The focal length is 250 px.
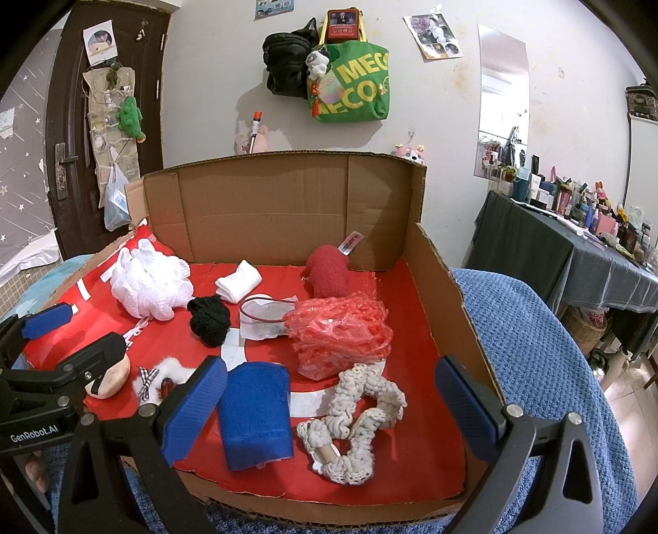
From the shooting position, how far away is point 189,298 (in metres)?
0.22

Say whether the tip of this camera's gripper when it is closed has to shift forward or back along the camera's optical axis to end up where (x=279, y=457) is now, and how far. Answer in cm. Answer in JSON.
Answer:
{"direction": "back", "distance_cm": 2.0}

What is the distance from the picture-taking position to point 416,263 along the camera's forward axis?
0.744ft

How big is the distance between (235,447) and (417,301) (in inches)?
7.07

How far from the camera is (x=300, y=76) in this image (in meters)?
0.74

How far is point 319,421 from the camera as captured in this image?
12.6cm

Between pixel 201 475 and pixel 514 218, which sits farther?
pixel 514 218

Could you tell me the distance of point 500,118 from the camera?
0.79 metres

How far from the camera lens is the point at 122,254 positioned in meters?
0.18

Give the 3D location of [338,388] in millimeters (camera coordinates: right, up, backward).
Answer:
(5, -61, -141)

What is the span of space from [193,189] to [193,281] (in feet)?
0.37

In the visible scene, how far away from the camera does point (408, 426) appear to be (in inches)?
5.08

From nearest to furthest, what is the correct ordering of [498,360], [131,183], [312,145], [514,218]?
[498,360] < [131,183] < [514,218] < [312,145]

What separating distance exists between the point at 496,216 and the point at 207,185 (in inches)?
44.34

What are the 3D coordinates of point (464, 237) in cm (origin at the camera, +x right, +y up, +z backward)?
(69.6, 24.8, -115.3)

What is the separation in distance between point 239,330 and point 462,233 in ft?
4.08

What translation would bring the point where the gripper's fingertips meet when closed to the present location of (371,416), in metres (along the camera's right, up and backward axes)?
(0.021, -0.034, 0.007)

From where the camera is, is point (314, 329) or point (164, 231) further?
point (164, 231)

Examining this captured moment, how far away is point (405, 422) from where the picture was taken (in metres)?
0.13

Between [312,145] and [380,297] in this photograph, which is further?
[312,145]

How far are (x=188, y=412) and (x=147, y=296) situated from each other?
0.542ft

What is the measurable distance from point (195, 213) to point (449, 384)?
31.8cm

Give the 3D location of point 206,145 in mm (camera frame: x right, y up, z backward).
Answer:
(-667, 758, -1093)

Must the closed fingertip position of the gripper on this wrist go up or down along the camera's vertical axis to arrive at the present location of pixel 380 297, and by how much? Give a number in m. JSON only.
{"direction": "up", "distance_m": 0.024}

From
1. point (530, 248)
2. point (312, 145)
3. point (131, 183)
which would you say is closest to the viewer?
point (131, 183)

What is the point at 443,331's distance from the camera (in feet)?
0.50

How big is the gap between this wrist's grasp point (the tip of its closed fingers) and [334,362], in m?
0.03
